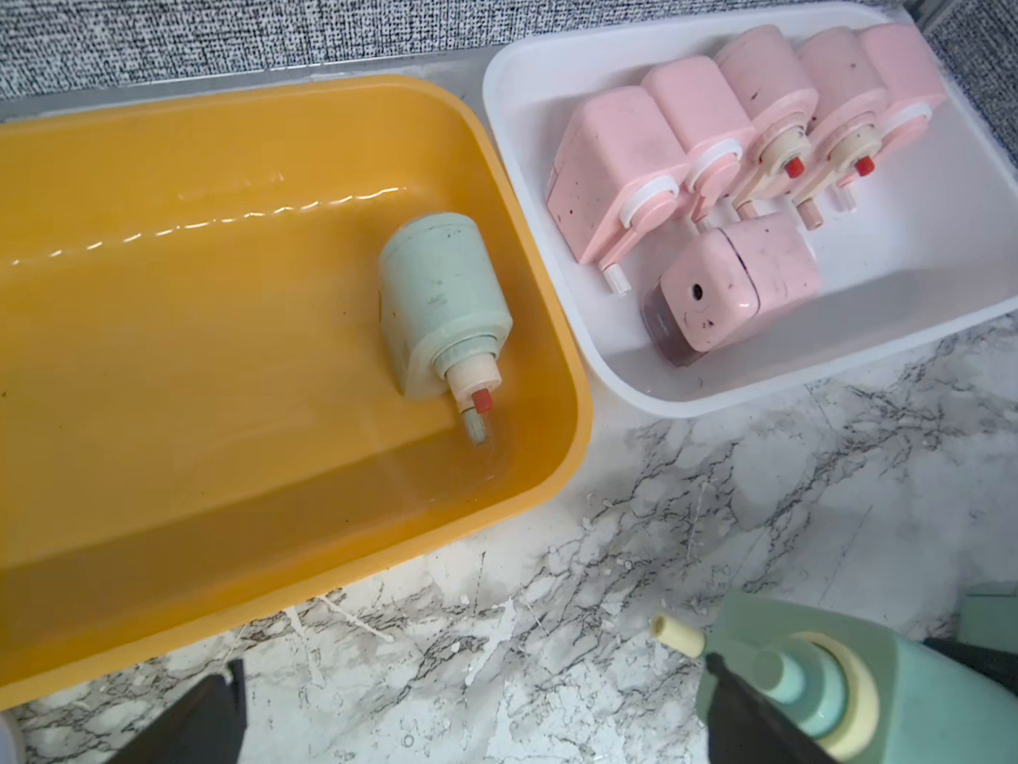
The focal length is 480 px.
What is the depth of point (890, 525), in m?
0.322
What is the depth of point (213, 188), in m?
0.294
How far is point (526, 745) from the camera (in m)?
0.254
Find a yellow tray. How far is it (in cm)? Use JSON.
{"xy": [93, 442], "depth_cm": 26.3}
